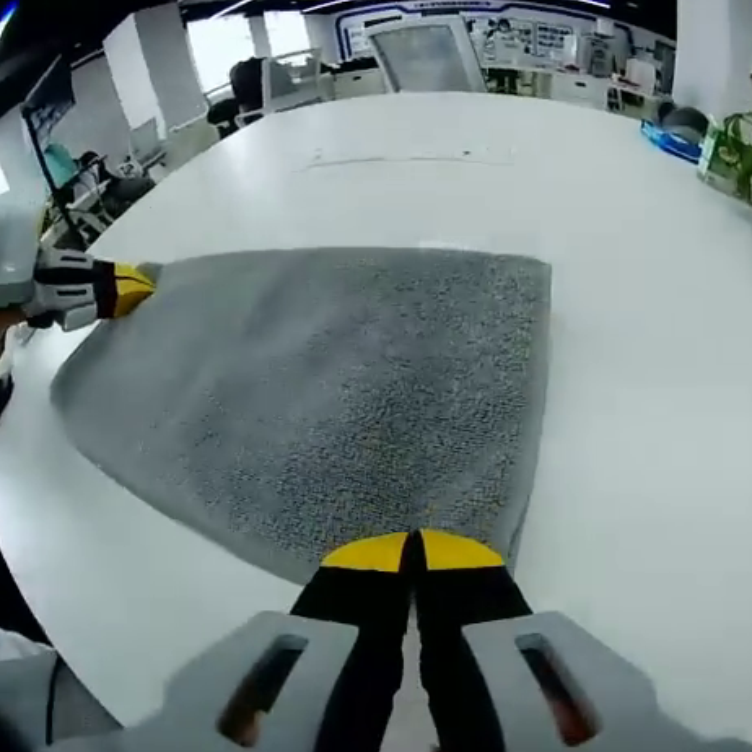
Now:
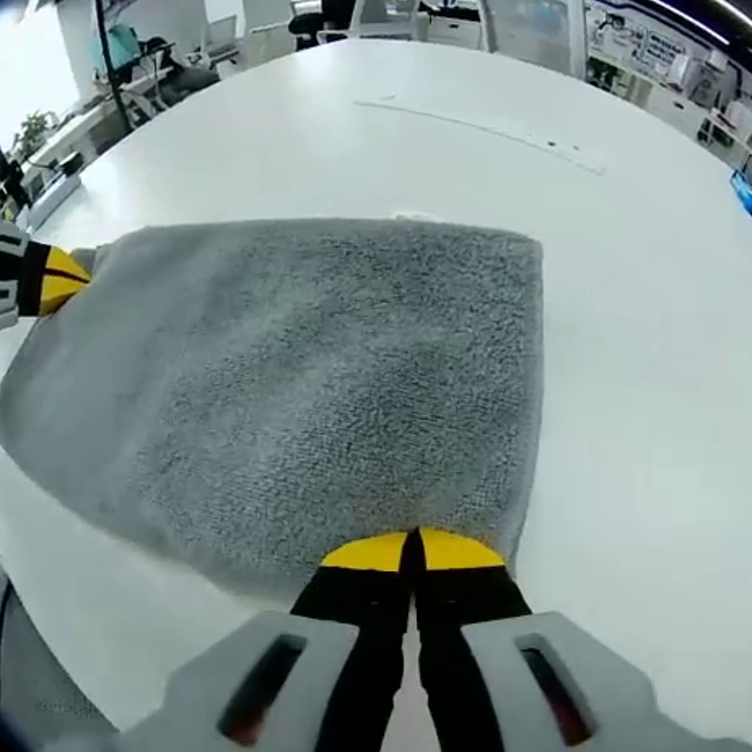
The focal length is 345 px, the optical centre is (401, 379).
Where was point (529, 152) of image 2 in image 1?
[449, 165]
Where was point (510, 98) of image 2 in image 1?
[421, 127]
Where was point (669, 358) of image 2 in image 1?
[619, 283]
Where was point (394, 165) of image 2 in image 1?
[338, 208]
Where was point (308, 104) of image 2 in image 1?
[249, 180]
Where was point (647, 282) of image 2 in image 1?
[579, 233]
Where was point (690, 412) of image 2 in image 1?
[655, 318]
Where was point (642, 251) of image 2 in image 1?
[568, 211]
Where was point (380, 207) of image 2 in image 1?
[336, 243]
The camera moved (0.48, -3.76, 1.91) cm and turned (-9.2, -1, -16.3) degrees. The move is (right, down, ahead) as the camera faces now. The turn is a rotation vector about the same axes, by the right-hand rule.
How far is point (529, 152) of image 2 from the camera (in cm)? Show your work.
Match in image 1: (449, 165)
Lens distortion: too large to triangulate
Estimated depth ≈ 25.9 cm
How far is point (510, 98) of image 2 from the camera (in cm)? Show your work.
Match in image 1: (421, 127)
Lens distortion: too large to triangulate
Estimated depth ≈ 34.5 cm
